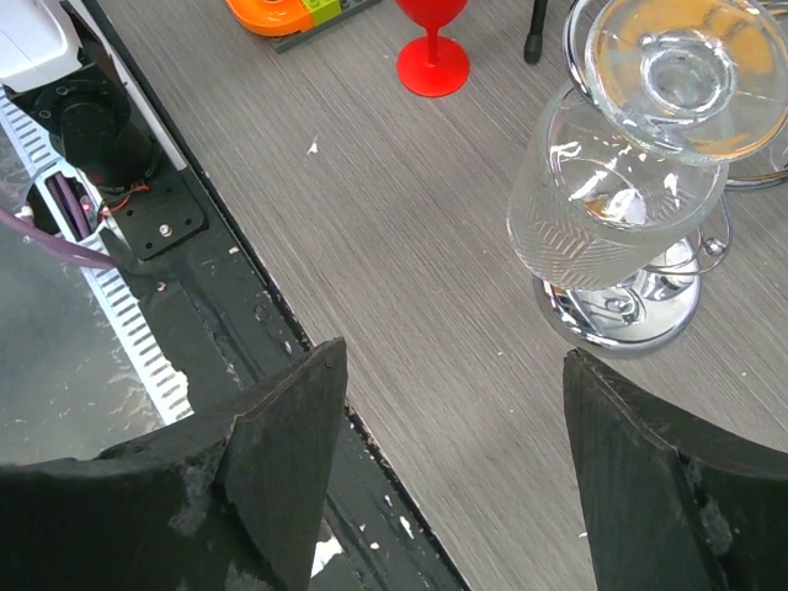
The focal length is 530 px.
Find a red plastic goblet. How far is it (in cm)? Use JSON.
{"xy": [434, 60], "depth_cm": 53.8}
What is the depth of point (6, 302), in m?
0.470
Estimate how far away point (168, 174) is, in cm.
50.0
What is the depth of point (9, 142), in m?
0.516
